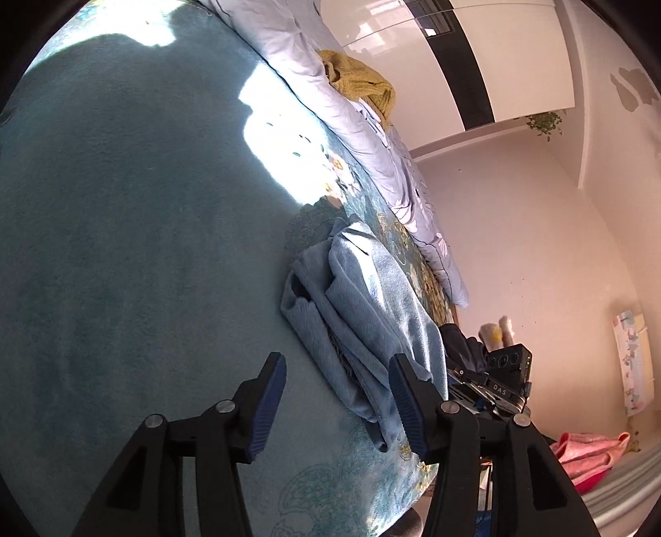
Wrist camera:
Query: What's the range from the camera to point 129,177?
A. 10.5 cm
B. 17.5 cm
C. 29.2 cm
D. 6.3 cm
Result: A
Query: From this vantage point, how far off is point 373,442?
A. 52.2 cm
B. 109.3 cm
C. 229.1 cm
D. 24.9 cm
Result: D
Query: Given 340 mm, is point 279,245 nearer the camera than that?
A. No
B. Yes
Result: B
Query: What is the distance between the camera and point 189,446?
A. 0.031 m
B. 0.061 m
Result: B
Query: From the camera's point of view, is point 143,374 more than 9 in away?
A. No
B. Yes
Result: A
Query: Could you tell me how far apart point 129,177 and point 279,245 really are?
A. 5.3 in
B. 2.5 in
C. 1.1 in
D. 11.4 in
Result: A
